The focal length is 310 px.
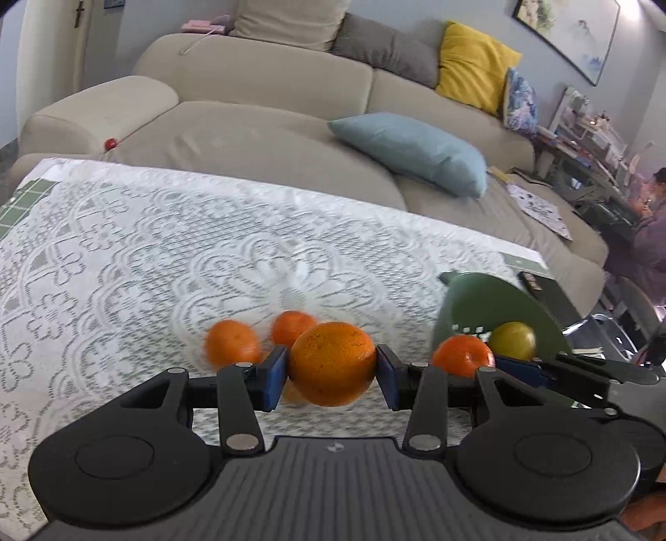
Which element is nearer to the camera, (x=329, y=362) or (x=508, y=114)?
(x=329, y=362)

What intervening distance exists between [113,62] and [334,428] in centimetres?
174.1

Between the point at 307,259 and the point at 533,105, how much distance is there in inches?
62.27

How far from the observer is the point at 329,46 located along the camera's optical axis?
3.405 ft

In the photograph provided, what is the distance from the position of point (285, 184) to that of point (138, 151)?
349mm

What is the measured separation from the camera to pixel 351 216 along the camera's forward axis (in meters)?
0.528

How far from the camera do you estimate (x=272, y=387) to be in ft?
0.356

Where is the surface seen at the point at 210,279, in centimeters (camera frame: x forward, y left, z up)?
(32.9, 13.9, -0.2)

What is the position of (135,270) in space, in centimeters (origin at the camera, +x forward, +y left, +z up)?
(30.1, 22.6, 0.8)

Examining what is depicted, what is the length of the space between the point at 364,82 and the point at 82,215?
3.723ft

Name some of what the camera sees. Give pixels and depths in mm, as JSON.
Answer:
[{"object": "big orange", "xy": [332, 363], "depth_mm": 131}]

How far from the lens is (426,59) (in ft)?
3.550

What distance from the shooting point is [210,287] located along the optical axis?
321mm

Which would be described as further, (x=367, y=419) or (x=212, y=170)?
(x=212, y=170)

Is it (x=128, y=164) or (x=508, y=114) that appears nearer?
(x=128, y=164)

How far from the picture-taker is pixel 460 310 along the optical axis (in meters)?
0.354

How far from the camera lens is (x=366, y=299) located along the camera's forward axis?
38.0 centimetres

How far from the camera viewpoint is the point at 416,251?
1.655 feet
